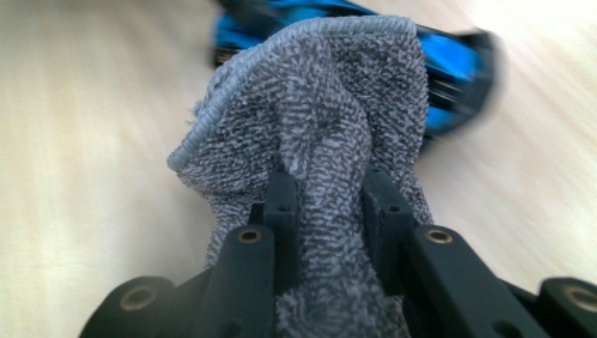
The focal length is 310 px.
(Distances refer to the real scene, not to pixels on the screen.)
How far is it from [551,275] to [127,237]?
189mm

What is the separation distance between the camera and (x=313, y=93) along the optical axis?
0.277ft

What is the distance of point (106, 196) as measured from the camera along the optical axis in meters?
0.149

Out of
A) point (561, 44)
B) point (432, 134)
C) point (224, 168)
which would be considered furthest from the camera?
point (561, 44)

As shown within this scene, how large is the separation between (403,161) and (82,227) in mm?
146

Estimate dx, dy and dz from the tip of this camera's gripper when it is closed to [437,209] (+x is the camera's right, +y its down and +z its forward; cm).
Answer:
(5.7, 1.3, 3.2)

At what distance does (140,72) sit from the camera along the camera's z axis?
0.182m

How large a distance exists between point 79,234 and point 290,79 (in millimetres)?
128

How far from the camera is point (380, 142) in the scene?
0.315ft

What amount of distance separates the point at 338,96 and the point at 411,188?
0.038m

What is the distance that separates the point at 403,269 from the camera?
0.231 feet

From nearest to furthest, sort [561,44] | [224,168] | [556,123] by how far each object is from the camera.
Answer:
[224,168]
[556,123]
[561,44]

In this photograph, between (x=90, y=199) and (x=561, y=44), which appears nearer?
(x=90, y=199)

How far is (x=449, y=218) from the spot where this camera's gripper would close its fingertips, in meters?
0.071

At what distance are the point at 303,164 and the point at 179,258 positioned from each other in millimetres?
85

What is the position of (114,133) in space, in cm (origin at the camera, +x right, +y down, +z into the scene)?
(-9.9, -1.9, 16.5)

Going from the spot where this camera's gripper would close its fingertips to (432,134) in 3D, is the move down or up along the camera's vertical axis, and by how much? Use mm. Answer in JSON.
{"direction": "up", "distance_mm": 21}

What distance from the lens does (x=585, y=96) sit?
0.169 meters

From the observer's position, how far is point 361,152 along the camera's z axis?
0.279ft

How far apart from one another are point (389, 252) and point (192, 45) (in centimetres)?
17.6

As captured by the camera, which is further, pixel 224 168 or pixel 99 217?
pixel 99 217

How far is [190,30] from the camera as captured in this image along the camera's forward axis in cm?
19.6

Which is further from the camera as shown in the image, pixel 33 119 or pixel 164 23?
pixel 164 23

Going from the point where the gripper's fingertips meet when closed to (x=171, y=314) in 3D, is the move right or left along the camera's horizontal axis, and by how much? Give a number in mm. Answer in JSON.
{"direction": "left", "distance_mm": 31}

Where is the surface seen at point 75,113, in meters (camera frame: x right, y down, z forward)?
(-0.125, -0.031, 0.170)

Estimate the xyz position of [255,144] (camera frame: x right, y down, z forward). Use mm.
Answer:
(-13, -7, 92)

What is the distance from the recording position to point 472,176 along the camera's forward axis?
0.151m
